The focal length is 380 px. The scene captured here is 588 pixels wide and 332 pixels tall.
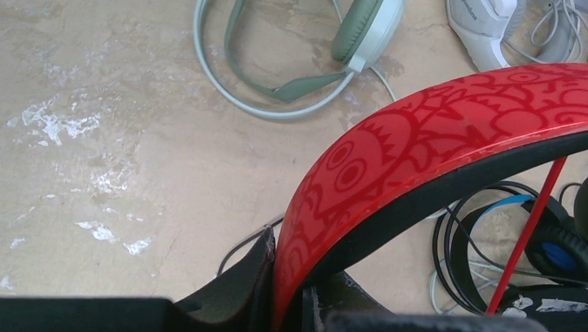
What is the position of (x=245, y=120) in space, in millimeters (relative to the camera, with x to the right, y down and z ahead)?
(-55, -52, 435)

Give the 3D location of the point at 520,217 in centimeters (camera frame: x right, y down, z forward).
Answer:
(33.0, 7.5, 52.4)

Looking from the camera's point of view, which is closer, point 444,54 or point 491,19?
point 491,19

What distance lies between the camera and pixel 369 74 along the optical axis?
479 millimetres

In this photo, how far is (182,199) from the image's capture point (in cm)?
41.2

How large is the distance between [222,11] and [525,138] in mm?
426

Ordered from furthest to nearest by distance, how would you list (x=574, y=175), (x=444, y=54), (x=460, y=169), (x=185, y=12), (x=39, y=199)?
(x=574, y=175)
(x=444, y=54)
(x=185, y=12)
(x=39, y=199)
(x=460, y=169)

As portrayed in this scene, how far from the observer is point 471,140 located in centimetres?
7.1

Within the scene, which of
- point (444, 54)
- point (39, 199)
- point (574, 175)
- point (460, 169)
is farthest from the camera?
point (574, 175)

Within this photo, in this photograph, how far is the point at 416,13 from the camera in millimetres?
503

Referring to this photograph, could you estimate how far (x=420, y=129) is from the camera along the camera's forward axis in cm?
8.0

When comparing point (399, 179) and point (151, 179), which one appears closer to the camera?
point (399, 179)

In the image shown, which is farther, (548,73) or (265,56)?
(265,56)

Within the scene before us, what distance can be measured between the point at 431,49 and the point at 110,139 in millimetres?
415

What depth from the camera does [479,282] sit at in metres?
0.499

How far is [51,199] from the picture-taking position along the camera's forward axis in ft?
1.252

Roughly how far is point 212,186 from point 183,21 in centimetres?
18.7

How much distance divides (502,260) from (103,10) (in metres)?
0.588

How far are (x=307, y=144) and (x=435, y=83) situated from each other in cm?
20.5

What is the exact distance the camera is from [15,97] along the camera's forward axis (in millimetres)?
381

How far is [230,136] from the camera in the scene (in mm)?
430

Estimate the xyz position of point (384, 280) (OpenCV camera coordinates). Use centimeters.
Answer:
(11.4, 14.4, 46.5)

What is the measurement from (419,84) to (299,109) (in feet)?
0.573
